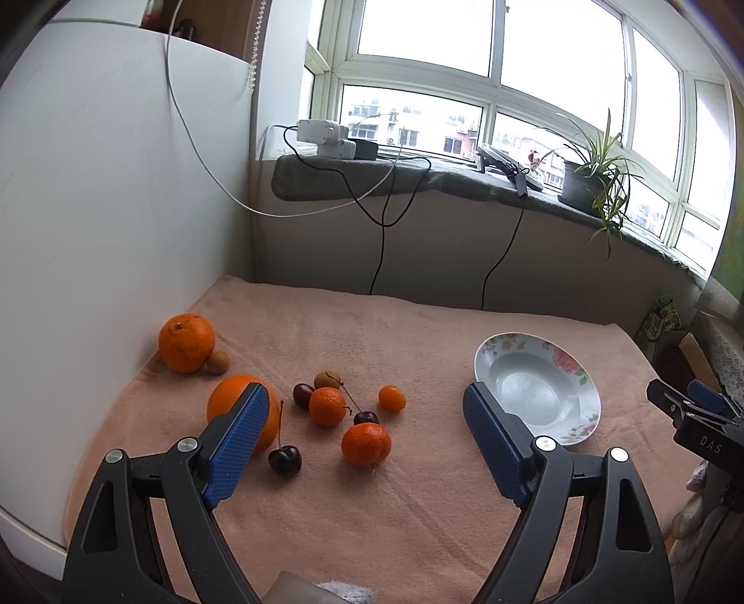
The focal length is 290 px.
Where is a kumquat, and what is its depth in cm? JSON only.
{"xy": [392, 398], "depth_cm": 27.0}
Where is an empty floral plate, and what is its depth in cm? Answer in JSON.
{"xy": [574, 366], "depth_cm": 30.5}
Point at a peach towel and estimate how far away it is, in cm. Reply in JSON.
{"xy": [372, 520], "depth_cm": 17.7}
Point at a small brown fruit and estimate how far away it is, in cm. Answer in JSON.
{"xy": [218, 363], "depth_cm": 28.2}
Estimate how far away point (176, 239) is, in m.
0.31
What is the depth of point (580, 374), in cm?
29.3
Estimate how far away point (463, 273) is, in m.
0.56
